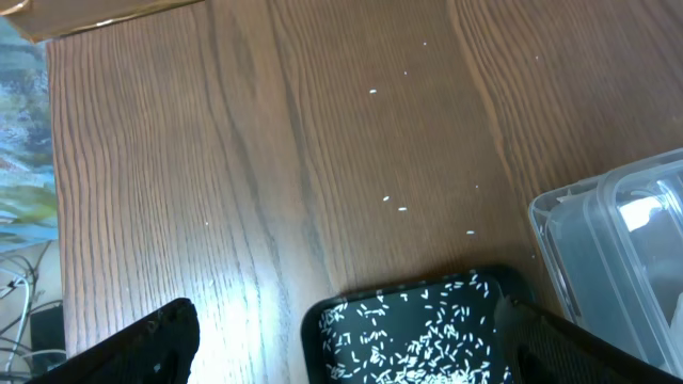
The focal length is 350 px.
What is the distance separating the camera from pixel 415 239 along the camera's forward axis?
32.9cm

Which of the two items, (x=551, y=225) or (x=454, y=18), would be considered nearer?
(x=551, y=225)

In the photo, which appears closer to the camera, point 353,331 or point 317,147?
point 353,331

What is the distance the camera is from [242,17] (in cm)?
39.2

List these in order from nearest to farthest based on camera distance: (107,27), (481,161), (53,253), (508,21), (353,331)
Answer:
(353,331) < (481,161) < (508,21) < (107,27) < (53,253)

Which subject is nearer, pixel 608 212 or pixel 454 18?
pixel 608 212

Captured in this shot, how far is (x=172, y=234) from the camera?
1.128 ft

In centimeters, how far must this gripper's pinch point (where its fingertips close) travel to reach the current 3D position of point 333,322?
23.4

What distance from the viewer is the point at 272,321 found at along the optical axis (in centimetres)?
32.1

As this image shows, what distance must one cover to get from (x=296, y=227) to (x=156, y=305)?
0.153m

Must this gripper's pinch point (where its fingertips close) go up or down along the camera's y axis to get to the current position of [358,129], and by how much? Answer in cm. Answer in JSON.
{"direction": "up", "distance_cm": 9.8}

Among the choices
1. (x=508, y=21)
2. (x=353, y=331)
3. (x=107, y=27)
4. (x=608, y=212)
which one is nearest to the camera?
(x=608, y=212)

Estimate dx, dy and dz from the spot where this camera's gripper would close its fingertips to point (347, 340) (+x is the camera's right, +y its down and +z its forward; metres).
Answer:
(0.004, 0.099, 0.215)

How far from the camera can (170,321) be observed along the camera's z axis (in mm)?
85

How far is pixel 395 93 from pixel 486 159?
4.48 inches

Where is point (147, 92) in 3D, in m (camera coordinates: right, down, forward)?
(-0.216, -0.111, 0.379)

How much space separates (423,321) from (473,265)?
0.070 m

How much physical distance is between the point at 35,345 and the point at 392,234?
1.375m

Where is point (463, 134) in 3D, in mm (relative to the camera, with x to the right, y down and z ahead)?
(121, -58, 348)

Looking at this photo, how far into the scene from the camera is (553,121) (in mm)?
346

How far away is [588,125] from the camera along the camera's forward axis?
0.343 m

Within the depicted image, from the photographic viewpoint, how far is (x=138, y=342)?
73 mm

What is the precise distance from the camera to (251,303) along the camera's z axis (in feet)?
1.067

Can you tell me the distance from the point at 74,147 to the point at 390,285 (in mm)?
363

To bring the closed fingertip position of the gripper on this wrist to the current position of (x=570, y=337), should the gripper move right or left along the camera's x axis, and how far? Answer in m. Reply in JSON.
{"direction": "right", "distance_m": 0.045}

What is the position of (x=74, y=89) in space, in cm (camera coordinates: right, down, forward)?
(-30.3, -11.6, 38.5)

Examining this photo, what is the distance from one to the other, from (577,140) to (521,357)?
337 mm
